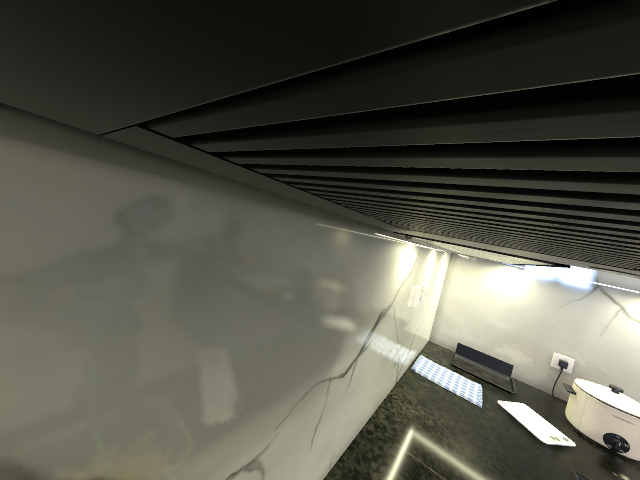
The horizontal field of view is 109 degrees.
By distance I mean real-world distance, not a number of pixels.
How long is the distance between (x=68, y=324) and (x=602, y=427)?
70.01 inches

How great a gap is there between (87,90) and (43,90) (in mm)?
30

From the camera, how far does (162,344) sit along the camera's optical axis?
8.61 inches

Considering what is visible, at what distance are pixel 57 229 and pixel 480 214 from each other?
0.28 m

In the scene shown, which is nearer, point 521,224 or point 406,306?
point 521,224

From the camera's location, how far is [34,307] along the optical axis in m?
0.15

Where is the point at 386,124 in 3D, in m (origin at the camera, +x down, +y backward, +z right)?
(-0.030, -0.060, 0.017)

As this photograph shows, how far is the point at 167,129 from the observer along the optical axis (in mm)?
108

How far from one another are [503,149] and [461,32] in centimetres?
4.1

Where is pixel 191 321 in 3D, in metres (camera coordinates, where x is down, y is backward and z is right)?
(0.084, -0.237, -0.132)

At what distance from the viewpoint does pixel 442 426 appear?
90.7 centimetres

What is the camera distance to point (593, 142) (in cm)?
5.2

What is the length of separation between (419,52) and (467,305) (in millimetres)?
1936

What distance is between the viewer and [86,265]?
0.544ft

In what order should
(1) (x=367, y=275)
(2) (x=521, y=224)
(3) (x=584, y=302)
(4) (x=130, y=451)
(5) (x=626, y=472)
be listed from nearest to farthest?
1. (2) (x=521, y=224)
2. (4) (x=130, y=451)
3. (1) (x=367, y=275)
4. (5) (x=626, y=472)
5. (3) (x=584, y=302)

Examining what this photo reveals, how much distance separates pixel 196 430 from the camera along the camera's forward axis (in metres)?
0.27

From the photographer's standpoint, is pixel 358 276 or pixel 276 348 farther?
pixel 358 276

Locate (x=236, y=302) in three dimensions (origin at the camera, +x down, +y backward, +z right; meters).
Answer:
(0.075, -0.276, -0.100)

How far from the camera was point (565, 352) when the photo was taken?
1.32 metres

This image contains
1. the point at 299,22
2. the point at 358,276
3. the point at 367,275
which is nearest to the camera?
the point at 299,22

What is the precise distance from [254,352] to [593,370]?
1918 mm

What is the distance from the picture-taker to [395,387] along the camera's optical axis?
3.563 ft

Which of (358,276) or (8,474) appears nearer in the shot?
(8,474)
